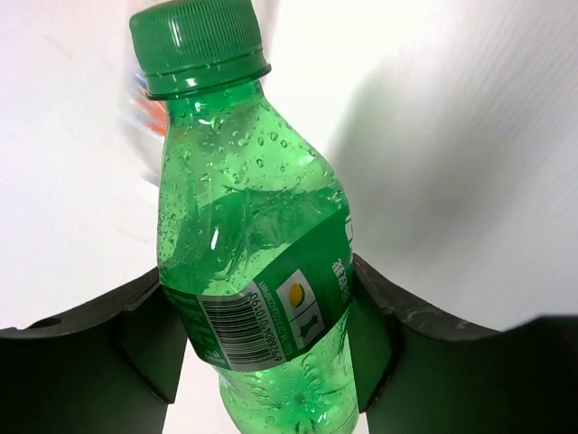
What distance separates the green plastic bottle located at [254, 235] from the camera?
94 millimetres.
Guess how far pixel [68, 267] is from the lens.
380 millimetres.
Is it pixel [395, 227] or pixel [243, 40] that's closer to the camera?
Pixel [243, 40].
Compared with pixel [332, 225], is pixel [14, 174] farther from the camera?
Yes.
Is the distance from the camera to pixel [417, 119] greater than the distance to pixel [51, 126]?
No.
